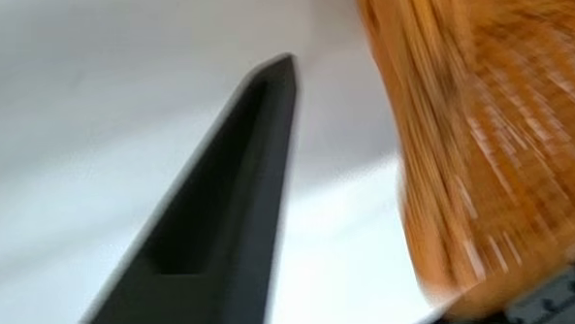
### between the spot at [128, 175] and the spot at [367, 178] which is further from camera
the spot at [367, 178]

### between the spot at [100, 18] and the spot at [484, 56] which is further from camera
the spot at [484, 56]

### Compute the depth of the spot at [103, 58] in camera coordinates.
about 19.9 centimeters

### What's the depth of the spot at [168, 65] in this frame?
about 21.0 centimeters

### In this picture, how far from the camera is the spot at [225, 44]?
about 21.3 centimeters

